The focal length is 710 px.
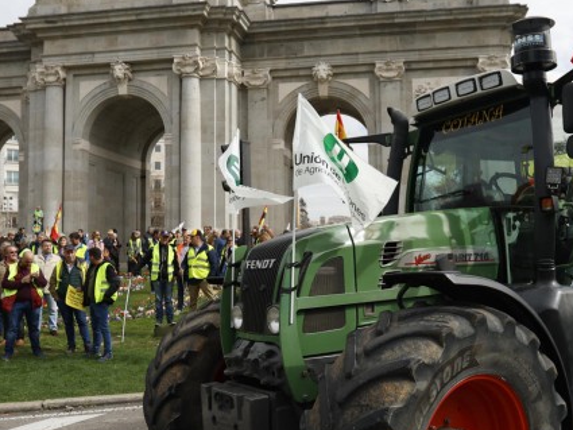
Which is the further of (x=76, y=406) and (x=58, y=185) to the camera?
(x=58, y=185)

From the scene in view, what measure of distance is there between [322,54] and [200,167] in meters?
6.88

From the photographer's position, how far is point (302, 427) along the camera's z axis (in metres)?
2.85

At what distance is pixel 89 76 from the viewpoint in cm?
2941

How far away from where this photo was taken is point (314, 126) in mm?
3599

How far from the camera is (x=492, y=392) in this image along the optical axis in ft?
10.5

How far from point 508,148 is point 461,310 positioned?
5.57 ft

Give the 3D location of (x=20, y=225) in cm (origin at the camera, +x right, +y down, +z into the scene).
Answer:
(-1075, 47, 2979)

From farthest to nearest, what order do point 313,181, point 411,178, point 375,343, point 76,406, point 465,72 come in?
point 465,72, point 76,406, point 411,178, point 313,181, point 375,343

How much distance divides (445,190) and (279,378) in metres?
1.87

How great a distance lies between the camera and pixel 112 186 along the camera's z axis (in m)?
32.8

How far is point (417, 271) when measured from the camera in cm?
341

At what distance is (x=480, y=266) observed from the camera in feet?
13.1

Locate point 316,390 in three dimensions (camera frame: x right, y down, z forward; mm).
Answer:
(149, 867, 3463)

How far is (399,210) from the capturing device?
5155mm

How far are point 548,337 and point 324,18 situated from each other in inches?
1048

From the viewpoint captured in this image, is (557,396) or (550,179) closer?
(557,396)

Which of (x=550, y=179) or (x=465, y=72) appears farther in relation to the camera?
(x=465, y=72)

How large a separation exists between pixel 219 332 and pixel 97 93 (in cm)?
2654

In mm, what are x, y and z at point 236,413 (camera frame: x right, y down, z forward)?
(-236, 953, 3390)

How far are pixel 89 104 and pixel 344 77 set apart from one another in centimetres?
1030

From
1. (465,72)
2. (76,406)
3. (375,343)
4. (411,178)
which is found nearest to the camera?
(375,343)

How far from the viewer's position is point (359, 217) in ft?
11.1
